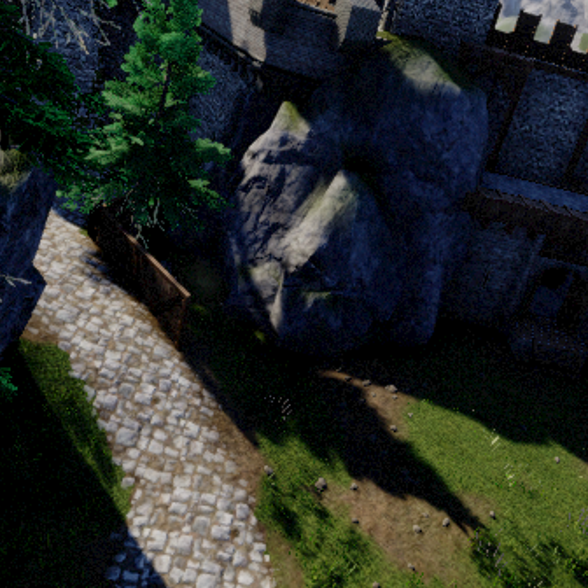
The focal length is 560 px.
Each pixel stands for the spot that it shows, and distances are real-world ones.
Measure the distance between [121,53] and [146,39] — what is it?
1651 cm

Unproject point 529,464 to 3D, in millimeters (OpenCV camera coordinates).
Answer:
(7398, 5184, 17872)

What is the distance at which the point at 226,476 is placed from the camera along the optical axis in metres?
15.3

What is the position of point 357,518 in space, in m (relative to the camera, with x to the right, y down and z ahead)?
(1.74, 5.62, 15.47)

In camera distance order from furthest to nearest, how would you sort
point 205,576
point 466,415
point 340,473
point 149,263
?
point 466,415
point 149,263
point 340,473
point 205,576

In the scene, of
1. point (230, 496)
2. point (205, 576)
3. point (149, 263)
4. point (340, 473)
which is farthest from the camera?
point (149, 263)

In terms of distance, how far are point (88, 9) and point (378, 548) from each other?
28.7 meters

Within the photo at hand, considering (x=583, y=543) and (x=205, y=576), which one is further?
(x=583, y=543)

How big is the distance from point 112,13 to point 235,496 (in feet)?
91.5

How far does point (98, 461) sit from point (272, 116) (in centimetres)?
1417

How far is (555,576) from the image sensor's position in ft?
49.2

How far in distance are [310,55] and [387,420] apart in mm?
13729

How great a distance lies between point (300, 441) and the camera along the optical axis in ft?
56.2

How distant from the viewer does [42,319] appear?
16.4m

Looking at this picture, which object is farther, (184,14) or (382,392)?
(382,392)

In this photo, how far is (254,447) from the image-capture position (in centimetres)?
1635

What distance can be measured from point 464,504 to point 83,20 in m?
28.8

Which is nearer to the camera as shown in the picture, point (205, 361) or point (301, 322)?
point (205, 361)

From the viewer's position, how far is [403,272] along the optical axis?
20.8 meters

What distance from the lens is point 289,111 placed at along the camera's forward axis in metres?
21.0

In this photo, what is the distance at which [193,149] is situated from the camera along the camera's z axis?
1956 cm

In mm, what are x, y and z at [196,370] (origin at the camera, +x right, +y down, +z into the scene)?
(-2767, 2074, 17475)

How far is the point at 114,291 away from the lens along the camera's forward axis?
18.5m
